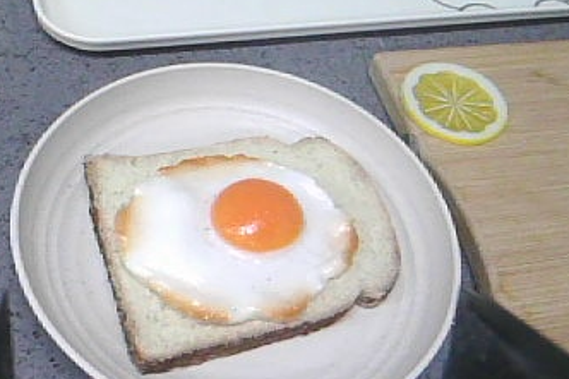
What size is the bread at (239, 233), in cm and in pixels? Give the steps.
Actual span ≈ 13.4 cm
Opposite edges: (108, 269), (380, 196)
Apparent span = √((380 - 108)² + (269 - 196)²) = 282 px
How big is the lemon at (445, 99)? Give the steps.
Actual span ≈ 6.1 cm
Opposite edges: (403, 82), (506, 123)
Apparent span = √((506 - 403)² + (123 - 82)²) = 111 px
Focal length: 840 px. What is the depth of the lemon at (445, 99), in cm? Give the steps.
Distance = focal length · actual span / apparent span = 840 · 6.1 / 111 = 46.2 cm
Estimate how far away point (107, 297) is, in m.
0.363
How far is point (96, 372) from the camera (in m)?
0.319
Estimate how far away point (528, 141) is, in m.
0.464
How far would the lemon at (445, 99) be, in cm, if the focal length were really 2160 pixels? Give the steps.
Distance = focal length · actual span / apparent span = 2160 · 6.1 / 111 = 118.7 cm
